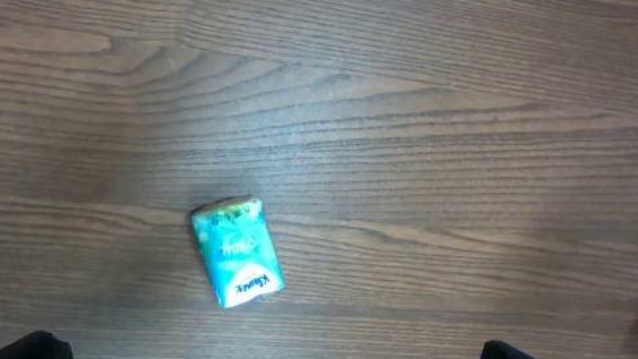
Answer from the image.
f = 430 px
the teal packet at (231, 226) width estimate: 5.0 cm.
